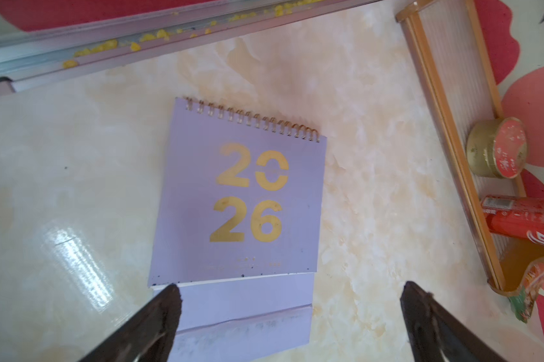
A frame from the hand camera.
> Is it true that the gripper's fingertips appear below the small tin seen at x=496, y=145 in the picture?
Yes.
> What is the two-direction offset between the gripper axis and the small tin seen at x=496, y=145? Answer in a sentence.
The sideways and vertical offset from the gripper's axis to the small tin seen at x=496, y=145 is 33.8 centimetres right and 3.7 centimetres down.
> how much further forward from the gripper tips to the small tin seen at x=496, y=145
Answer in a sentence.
The fingertips would come level with the small tin seen at x=496, y=145 after a forward move of 26.7 centimetres.
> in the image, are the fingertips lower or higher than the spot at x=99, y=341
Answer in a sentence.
The fingertips are higher in the image.
